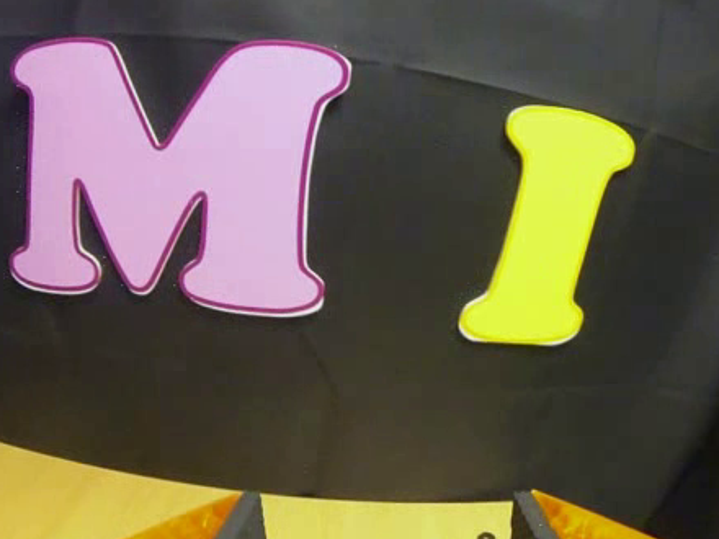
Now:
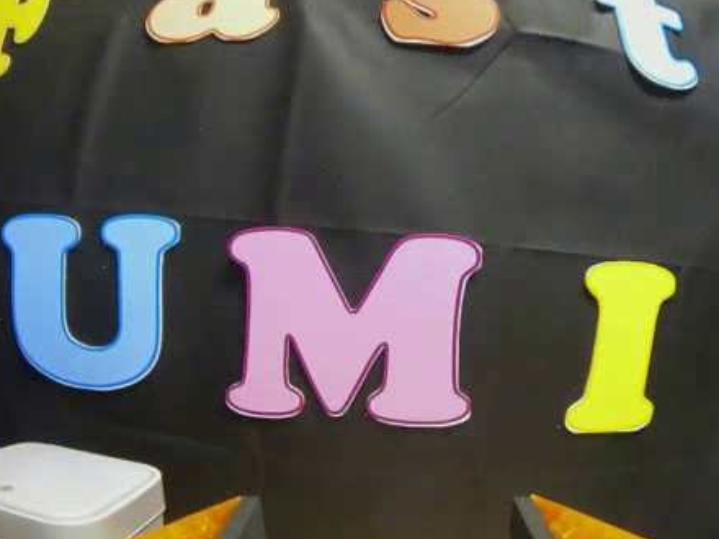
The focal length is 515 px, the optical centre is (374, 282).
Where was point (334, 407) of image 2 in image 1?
[138, 282]
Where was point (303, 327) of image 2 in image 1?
[95, 169]
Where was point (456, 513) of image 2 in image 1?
[309, 432]
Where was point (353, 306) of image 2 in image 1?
[161, 139]
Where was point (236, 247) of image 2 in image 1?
[20, 67]
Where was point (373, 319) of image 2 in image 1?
[187, 158]
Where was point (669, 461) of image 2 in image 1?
[593, 389]
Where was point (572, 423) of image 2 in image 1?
[470, 327]
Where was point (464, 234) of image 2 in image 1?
[328, 43]
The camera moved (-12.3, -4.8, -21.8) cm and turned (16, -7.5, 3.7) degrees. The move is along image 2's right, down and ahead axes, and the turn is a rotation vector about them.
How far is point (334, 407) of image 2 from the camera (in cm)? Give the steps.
Match in image 1: (138, 282)
Lens distortion: too large to triangulate
Depth ≈ 74.2 cm
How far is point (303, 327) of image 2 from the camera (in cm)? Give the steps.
Match in image 1: (95, 169)
Lens distortion: too large to triangulate
Depth ≈ 73.2 cm
